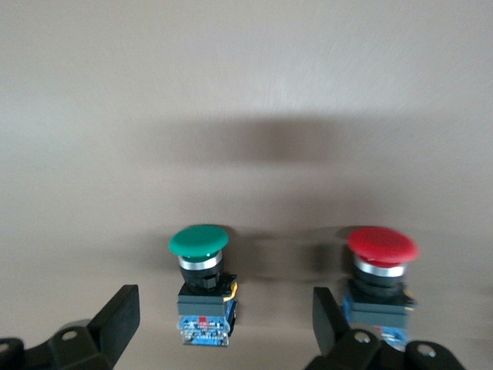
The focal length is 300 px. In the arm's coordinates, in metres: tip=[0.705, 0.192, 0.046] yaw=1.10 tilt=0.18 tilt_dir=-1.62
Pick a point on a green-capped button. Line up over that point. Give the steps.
Green-capped button: pixel (201, 282)
Where the gripper would land: (245, 254)
Error right in the image ≈ -0.025 m
Error up in the image ≈ -0.009 m
Image right, in the arm's axes = (cos(yaw), sin(yaw)) = (cos(1.10), sin(1.10)) = (0.454, 0.891)
Image up, in the arm's axes = (-sin(yaw), cos(yaw)) = (-0.891, 0.454)
Move = error right × image right + error up × image up = -0.025 × (0.454, 0.891) + (-0.009) × (-0.891, 0.454) = (-0.003, -0.026) m
Goal = tip + move = (0.705, 0.192) + (-0.003, -0.026) = (0.702, 0.166) m
Length of the move = √((-0.003)² + (-0.026)²) = 0.026 m
Lined up before moving (within 0.02 m)? 0.026 ≥ 0.02, so no
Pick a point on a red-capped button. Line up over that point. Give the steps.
Red-capped button: pixel (381, 263)
Where the gripper would land: (245, 254)
Error right in the image ≈ 0.086 m
Error up in the image ≈ 0.011 m (measured parallel to the ground, though from here the point appears below the landing spot)
Image right, in the arm's axes = (cos(yaw), sin(yaw)) = (cos(1.10), sin(1.10)) = (0.454, 0.891)
Image up, in the arm's axes = (-sin(yaw), cos(yaw)) = (-0.891, 0.454)
Move = error right × image right + error up × image up = 0.086 × (0.454, 0.891) + 0.011 × (-0.891, 0.454) = (0.029, 0.082) m
Goal = tip + move = (0.705, 0.192) + (0.029, 0.082) = (0.734, 0.274) m
Length of the move = √(0.029² + 0.082²) = 0.087 m
Lined up before moving (within 0.02 m)? 0.087 ≥ 0.02, so no
